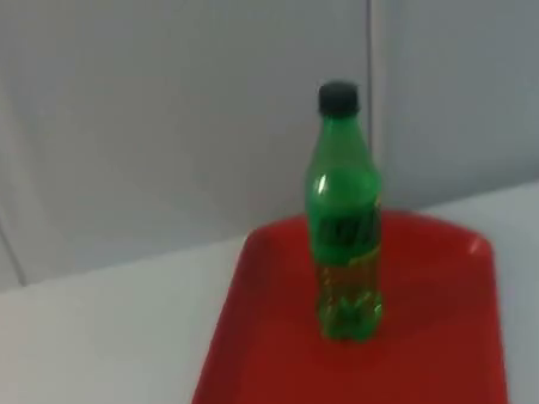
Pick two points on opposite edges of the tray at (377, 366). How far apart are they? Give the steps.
Physical size ≈ 25.4 cm
Opposite edges: (203, 366), (503, 366)
Size in the image = 503 - 203 = 300 px
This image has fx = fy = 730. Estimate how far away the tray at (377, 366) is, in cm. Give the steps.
Distance from the camera = focal length × physical size / size in the image = 730 × 25.4 / 300 = 61.8 cm
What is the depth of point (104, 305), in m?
0.74
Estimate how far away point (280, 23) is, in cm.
68.1
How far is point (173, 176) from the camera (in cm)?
74.4
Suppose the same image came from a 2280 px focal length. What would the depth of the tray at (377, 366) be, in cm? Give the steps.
Distance from the camera = focal length × physical size / size in the image = 2280 × 25.4 / 300 = 193.0 cm
